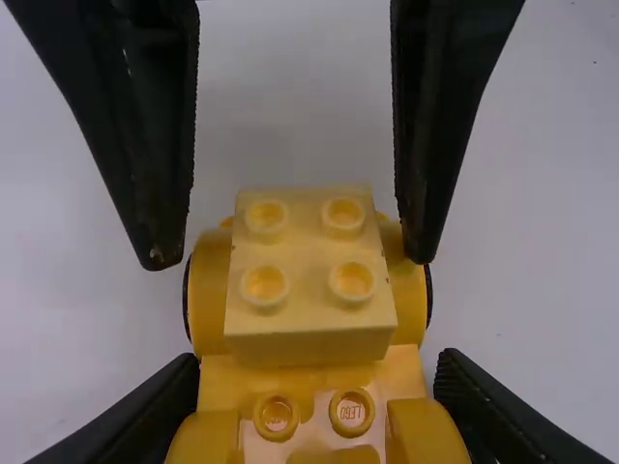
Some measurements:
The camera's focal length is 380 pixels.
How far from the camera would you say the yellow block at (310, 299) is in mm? 71mm
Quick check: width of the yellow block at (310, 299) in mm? 31mm
